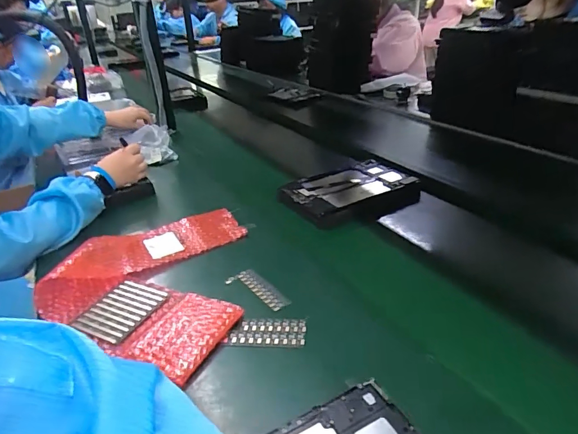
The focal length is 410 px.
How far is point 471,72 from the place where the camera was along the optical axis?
1.116 m

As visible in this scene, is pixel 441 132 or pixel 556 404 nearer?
pixel 556 404

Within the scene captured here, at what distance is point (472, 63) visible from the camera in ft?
3.653

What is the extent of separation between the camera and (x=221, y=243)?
66.5 centimetres

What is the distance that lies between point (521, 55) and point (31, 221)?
108.5cm

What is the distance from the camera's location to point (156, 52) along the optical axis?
42.61 inches

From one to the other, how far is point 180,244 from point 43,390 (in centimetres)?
45.3

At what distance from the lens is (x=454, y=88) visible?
3.809 ft

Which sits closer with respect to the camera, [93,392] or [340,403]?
[93,392]

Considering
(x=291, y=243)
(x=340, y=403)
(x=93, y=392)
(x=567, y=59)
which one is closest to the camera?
(x=93, y=392)

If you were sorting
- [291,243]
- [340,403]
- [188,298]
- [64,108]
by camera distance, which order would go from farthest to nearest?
1. [64,108]
2. [291,243]
3. [188,298]
4. [340,403]

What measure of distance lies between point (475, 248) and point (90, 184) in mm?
682

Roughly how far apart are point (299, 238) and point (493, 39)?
0.811 metres

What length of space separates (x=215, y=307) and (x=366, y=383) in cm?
21.6

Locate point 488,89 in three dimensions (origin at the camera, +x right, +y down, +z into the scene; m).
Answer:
(0.513, -0.327, 1.054)

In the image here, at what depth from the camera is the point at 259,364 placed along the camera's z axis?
17.94 inches

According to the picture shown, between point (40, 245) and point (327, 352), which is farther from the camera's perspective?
point (40, 245)

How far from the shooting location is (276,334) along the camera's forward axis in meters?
0.480

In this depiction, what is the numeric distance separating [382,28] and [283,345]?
5.644 feet

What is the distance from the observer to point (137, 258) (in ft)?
2.093

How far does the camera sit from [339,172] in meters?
0.837

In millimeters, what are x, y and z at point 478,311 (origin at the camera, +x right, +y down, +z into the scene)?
(223, 111, 482)

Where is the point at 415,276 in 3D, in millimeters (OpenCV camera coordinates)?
(167, 78, 540)
